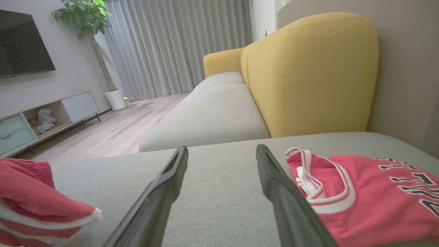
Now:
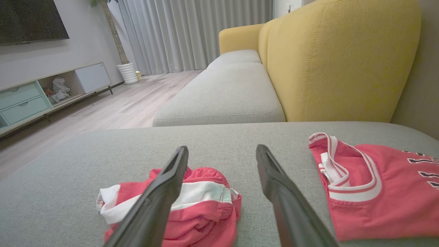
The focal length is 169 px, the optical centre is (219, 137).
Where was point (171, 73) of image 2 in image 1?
[160, 97]
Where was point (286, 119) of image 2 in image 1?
[269, 135]
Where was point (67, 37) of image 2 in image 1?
[53, 68]
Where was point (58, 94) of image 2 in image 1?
[43, 124]
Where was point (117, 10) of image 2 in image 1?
[104, 41]
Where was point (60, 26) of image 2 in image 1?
[47, 58]
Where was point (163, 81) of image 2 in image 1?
[152, 105]
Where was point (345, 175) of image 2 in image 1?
[320, 187]
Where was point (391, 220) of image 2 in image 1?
[365, 228]
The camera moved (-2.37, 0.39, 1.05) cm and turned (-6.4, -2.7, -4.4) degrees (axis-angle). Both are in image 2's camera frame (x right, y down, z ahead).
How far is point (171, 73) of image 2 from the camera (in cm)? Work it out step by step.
Match in image 1: (160, 97)
Lens distortion: small
Corrected for the turn = (160, 97) rotated by (6.4, 2.7, 4.4) degrees = (171, 73)
Disparity in x = 171 - 171 = 0 px, too small to triangulate
Estimated depth ~ 382.3 cm
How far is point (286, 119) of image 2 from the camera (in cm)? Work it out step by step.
Match in image 1: (269, 135)
Lens distortion: small
Corrected for the turn = (269, 135) rotated by (6.4, 2.7, 4.4) degrees = (279, 120)
Disparity in x = 279 - 286 = -7 px, too small to triangulate
Estimated depth ~ 69.3 cm
